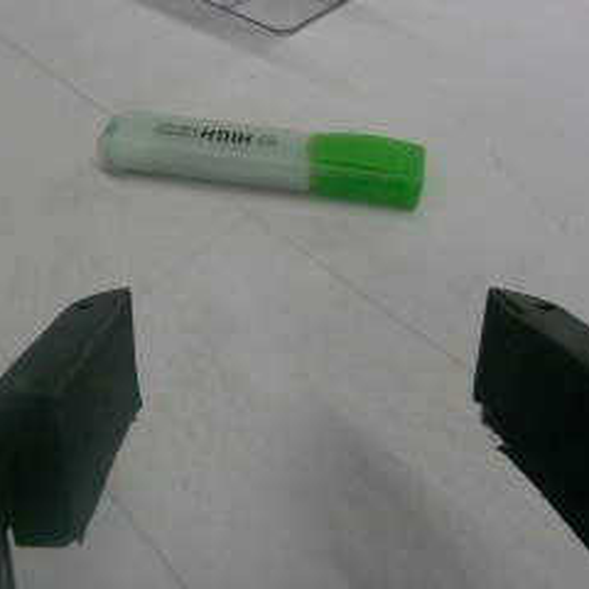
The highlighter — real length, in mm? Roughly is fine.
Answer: 118
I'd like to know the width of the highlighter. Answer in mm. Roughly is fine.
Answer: 21
